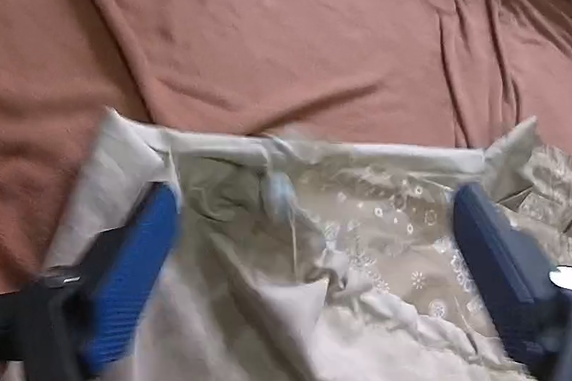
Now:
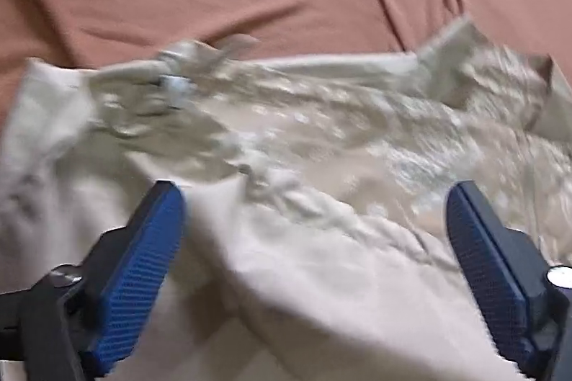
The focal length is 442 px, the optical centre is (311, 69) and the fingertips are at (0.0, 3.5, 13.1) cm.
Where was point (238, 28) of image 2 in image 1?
[319, 104]
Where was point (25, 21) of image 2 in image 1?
[95, 57]
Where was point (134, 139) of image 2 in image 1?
[219, 222]
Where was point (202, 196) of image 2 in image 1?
[288, 298]
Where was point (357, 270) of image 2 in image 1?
[420, 374]
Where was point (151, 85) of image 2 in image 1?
[250, 173]
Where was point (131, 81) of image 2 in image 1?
[226, 163]
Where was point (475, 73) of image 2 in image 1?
[531, 174]
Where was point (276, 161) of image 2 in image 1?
[355, 259]
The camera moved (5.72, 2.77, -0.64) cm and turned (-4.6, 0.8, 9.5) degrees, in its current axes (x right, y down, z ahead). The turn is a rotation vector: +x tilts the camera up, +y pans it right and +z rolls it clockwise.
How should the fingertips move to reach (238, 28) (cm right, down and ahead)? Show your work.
Match in image 1: (319, 104)
Lens distortion: small
With the camera's turn undone = (319, 104) rotated by (4.6, -0.8, -9.5) degrees = (316, 67)
Parallax in x = 316 - 238 = 78 px
Pixels from centre = 316 - 311 = 5 px
Depth = (focal length × move right - pixels from centre × move ahead) / parallax = (442 × 5.72 - 5 × (-0.64)) / 78 = (2528.24 - (-3.2)) / 78 = 2531.44 / 78 = 32.5 cm
Right of the camera = (x - centre x) × depth / focal length = (238 - 311) × 32.5 / 442 = -5.4 cm
Down from the camera = (y - centre y) × depth / focal length = (28 - 69) × 32.5 / 442 = -3.0 cm
From the fingertips = (right, down, depth) - fingertips = (-5.4, -3.0, 32.5) - (0.0, 3.5, 13.1) = (-5.4, -6.5, 19.4) cm
If I closed now, would that point be between the fingertips? no
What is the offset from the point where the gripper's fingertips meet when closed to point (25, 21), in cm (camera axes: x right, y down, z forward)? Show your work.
Match in image 1: (95, 57)
Lens distortion: too large to triangulate
Estimated depth ≈ 25.0 cm
Right of the camera ≈ -19.1 cm
Down from the camera ≈ -3.2 cm
From the fingertips = (right, down, depth) - fingertips = (-19.1, -3.2, 25.0) - (0.0, 3.5, 13.1) = (-19.1, -6.7, 11.9) cm
If I closed now, would that point be between the fingertips? no
